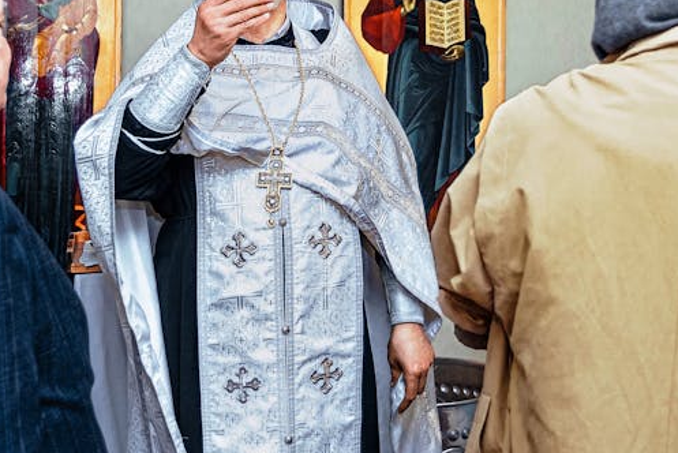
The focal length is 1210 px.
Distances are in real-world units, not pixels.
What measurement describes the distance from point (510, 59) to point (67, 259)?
1.61 metres

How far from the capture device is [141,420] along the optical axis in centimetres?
282

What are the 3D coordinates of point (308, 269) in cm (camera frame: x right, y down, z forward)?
(-7, 10, 279)

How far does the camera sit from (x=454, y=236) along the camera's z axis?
1.84 meters

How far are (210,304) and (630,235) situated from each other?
4.33ft

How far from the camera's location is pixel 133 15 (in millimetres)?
4025

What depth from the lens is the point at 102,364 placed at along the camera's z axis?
319 cm

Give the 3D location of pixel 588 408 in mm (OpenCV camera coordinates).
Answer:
(354, 258, 1722)

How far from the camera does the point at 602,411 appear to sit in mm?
1716

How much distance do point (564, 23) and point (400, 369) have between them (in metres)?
1.71

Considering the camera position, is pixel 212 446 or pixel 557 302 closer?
pixel 557 302

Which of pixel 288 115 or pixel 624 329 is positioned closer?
pixel 624 329

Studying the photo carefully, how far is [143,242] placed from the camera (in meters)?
2.86

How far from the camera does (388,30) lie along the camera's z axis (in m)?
3.99

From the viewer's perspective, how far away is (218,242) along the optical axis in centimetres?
278

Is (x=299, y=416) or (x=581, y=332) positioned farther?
(x=299, y=416)

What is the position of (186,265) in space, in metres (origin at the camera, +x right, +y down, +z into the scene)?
(-0.36, 0.09, 2.82)

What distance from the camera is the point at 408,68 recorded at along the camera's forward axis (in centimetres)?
399

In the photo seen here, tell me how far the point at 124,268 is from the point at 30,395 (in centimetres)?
127

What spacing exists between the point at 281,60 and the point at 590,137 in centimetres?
136

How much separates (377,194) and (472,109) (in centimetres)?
121
